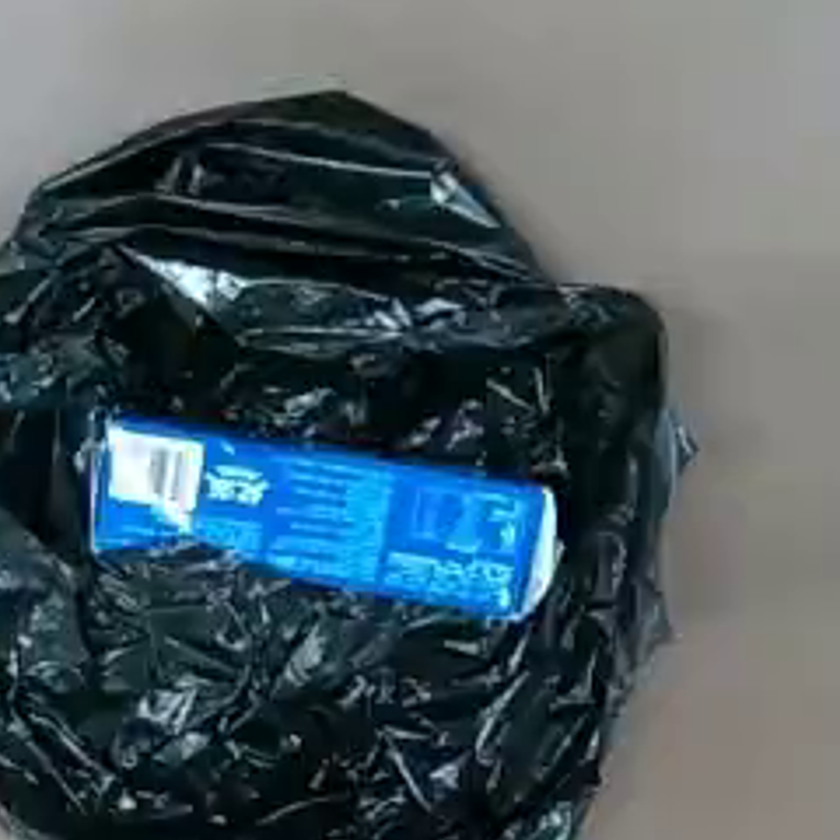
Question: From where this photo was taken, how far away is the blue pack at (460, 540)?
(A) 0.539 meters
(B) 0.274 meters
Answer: (A) 0.539 meters

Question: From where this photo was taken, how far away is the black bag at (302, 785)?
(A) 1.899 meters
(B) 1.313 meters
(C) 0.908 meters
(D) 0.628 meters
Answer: (D) 0.628 meters

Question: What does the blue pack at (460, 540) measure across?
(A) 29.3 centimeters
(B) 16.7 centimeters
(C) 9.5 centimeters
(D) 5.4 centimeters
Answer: (D) 5.4 centimeters

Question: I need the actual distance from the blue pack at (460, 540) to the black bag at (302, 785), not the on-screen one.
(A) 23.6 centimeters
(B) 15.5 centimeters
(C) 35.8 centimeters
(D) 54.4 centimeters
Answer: (B) 15.5 centimeters

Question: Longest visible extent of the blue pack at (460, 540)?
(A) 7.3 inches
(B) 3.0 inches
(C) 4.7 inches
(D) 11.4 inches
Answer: (A) 7.3 inches

